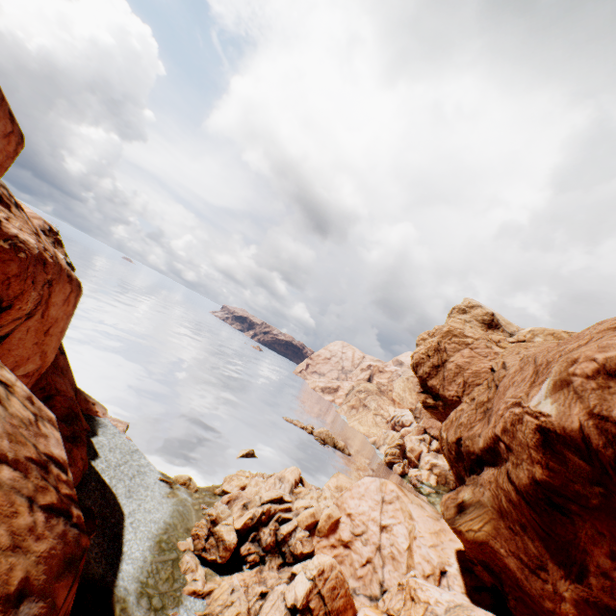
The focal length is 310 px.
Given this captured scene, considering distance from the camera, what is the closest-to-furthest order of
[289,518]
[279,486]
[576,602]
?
[576,602] → [289,518] → [279,486]

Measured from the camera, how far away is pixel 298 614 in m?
17.5

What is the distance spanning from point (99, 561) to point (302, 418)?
6483 centimetres

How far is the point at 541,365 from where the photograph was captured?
49.5 feet

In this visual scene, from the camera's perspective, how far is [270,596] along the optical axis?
746 inches

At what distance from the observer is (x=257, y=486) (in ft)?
97.1

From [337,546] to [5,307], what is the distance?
26.0 metres

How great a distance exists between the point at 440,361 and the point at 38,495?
185ft

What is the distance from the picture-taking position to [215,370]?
7888 centimetres

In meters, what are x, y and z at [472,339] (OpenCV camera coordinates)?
(27.41, 5.22, 51.44)

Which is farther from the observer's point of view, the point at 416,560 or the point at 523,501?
the point at 416,560

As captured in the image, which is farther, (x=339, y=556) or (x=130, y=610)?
(x=339, y=556)

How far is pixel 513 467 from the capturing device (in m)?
14.1

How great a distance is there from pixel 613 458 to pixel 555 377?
312 centimetres

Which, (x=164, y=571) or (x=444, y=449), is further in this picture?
(x=444, y=449)

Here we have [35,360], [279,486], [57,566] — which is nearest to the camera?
[57,566]

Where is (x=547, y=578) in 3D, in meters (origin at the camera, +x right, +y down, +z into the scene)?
(10.03, 11.37, 12.92)

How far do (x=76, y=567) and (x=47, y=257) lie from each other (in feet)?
54.7

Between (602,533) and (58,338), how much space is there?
30.2 m

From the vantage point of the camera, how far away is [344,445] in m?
69.7

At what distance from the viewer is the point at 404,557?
69.1 ft

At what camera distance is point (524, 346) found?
23.1m

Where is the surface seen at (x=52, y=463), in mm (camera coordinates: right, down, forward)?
(-3568, 2171, 4301)
